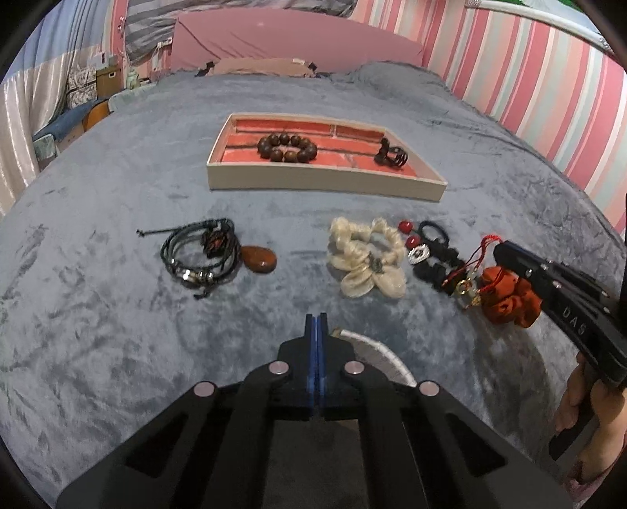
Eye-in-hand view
[request] How long would a straight line from the amber pendant seen at (258, 259) to point (340, 284) be?
[reply] 2.8 in
[request] i need the depth for the charm seen at (468, 286)
[reply] 8.1 in
[request] Next, the distance between point (210, 317) and the charm seen at (468, 286).
[reply] 9.3 in
[request] The orange scrunchie seen at (509, 299): less than 5.3 in from camera?
[reply] no
[request] camera to the cream scrunchie seen at (366, 262) distance pls
[reply] 7.4 in
[request] What is the distance between the camera and the cream tray seen at (313, 182)?
[reply] 10.8 in
[request] Which one is more in the foreground, the white-strap watch seen at (381, 354) or the amber pendant seen at (258, 259)?
[reply] the white-strap watch
